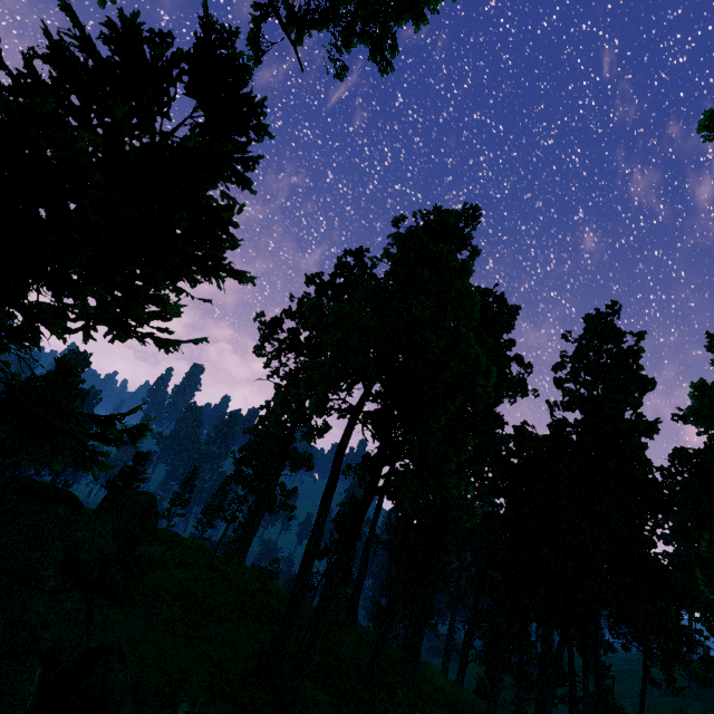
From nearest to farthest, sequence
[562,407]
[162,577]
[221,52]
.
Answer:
1. [221,52]
2. [162,577]
3. [562,407]

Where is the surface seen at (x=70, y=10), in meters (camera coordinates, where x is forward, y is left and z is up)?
(6.19, 4.96, 6.00)

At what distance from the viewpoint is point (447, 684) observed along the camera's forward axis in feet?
103

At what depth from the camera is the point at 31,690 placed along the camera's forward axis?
504 centimetres

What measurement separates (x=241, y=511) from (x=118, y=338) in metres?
68.1

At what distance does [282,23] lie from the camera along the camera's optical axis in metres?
17.9

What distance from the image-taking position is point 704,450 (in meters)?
20.6

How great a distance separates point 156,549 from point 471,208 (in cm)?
3349

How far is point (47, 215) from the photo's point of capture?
5273mm

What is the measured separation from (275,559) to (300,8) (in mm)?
80720

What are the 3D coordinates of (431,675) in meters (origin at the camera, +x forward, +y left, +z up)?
(30.12, -6.26, -26.88)

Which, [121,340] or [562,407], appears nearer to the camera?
[121,340]

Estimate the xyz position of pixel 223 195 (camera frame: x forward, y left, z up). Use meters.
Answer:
(10.55, 3.94, 4.77)

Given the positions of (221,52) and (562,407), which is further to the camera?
(562,407)

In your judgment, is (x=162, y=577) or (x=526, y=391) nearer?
(x=162, y=577)

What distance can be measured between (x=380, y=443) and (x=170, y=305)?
1096cm

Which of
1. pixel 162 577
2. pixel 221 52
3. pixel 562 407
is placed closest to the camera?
pixel 221 52

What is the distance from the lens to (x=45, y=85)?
22.8 ft

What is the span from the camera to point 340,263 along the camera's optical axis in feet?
124

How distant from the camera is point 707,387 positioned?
620 inches

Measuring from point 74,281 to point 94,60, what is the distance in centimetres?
478

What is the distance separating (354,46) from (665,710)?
12903 cm

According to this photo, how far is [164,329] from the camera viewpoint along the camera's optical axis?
8.90 metres
